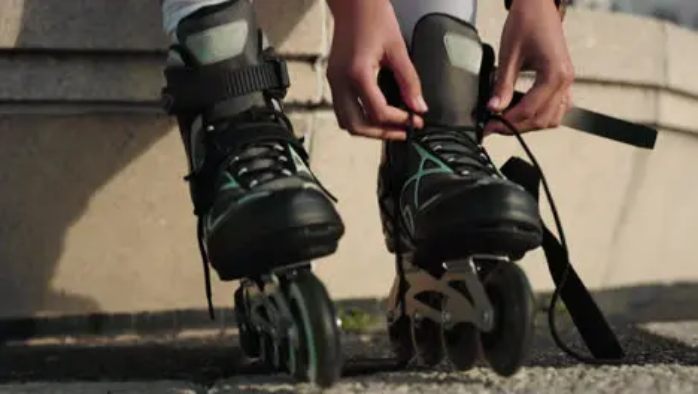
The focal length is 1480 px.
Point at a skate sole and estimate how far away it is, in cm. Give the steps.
Pixel: (275, 251)
Edges: (214, 266), (342, 235)
Apparent span = sqrt((342 - 214)**2 + (266 - 235)**2) = 132 px
Actual span ~ 9.9 cm
Depth = focal length * actual span / apparent span = 1480 * 9.9 / 132 = 111.0 cm
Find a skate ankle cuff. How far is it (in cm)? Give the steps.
Pixel: (221, 85)
Edges: (161, 94), (287, 73)
Apparent span = sqrt((287 - 161)**2 + (94 - 73)**2) = 128 px
Actual span ~ 10.4 cm
Depth = focal length * actual span / apparent span = 1480 * 10.4 / 128 = 120.2 cm
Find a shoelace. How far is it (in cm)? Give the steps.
Pixel: (557, 224)
Edges: (413, 114), (598, 361)
Apparent span = sqrt((598 - 413)**2 + (361 - 114)**2) = 309 px
Actual span ~ 25.9 cm
Depth = focal length * actual span / apparent span = 1480 * 25.9 / 309 = 124.1 cm
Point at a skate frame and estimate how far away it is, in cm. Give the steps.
Pixel: (443, 287)
Edges: (388, 299), (512, 263)
Apparent span = sqrt((512 - 388)**2 + (299 - 263)**2) = 129 px
Actual span ~ 10.3 cm
Depth = focal length * actual span / apparent span = 1480 * 10.3 / 129 = 118.2 cm
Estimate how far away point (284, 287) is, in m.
1.123
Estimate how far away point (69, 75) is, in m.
1.542
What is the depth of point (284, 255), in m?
1.113
